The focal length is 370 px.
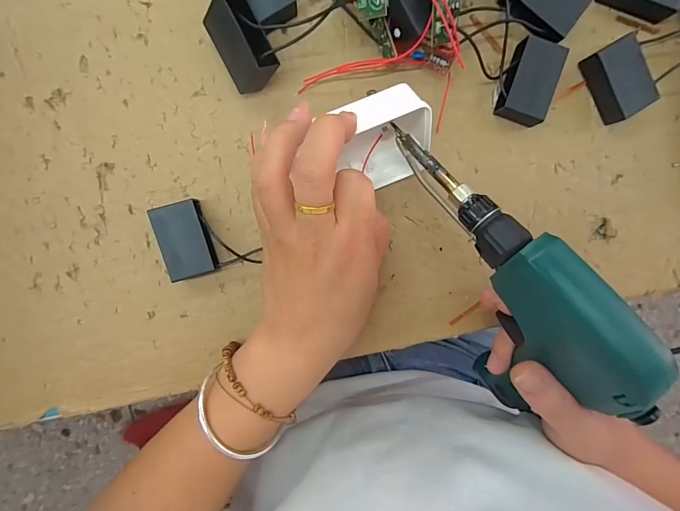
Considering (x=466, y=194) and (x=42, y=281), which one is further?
(x=42, y=281)

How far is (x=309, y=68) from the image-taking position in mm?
240

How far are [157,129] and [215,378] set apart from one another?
0.535ft

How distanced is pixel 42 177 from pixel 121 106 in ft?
0.223

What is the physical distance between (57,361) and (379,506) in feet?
0.742

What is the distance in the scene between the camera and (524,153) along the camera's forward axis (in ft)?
0.846

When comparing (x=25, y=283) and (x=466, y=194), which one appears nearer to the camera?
(x=466, y=194)

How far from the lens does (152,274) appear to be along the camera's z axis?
24.6cm

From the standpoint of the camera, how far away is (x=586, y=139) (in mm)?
259

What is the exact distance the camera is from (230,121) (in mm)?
240

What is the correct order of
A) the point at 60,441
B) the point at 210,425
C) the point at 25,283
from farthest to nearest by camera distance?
the point at 60,441 > the point at 25,283 > the point at 210,425

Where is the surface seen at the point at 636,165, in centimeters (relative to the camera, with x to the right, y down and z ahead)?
(21.2, -6.4, 26.2)

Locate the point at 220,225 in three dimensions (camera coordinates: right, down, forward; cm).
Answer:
(-8.0, -2.0, 24.5)

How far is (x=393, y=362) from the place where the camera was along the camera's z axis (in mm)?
357

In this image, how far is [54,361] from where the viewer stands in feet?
0.808

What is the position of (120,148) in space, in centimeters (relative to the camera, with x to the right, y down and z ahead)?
(-14.2, -6.9, 23.6)

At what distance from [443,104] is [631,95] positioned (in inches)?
4.81

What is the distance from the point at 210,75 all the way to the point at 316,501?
0.266 meters

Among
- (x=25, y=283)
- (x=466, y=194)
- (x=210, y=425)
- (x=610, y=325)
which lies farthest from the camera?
(x=25, y=283)

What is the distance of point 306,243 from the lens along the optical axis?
0.182 metres

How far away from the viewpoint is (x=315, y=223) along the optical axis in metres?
0.175

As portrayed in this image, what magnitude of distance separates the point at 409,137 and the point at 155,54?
0.550ft

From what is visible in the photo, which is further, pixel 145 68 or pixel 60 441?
pixel 60 441
